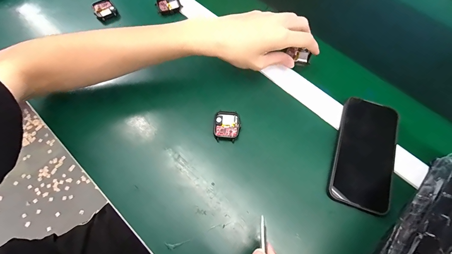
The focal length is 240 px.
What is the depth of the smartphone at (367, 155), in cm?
33.6
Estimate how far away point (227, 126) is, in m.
0.34
